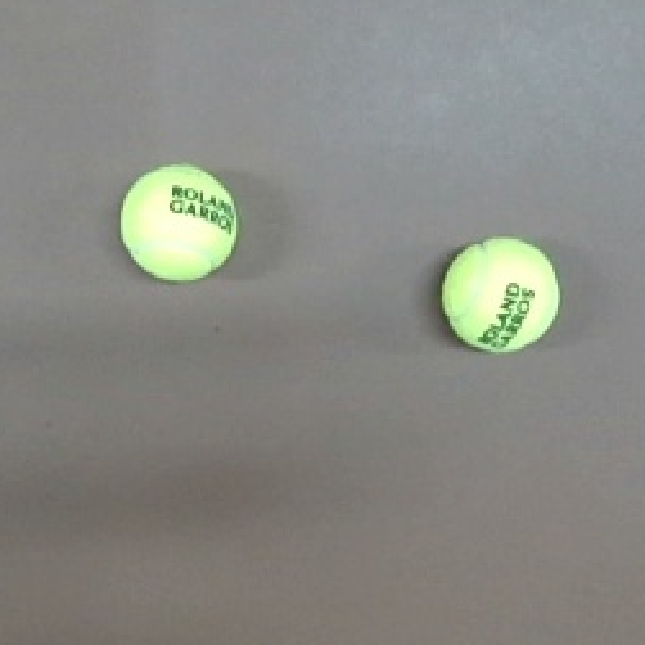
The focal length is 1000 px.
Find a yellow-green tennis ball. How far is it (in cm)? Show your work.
Location: (176, 209)
Edge pixels: (179, 165), (179, 281)
Apparent size = 281 − 165 = 116 px
Actual size ≈ 6.6 cm
Depth = focal length × actual size / apparent size = 1000 × 6.6 / 116 = 56.9 cm
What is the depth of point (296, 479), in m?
0.659
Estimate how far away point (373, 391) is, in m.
0.646
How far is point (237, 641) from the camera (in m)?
0.682
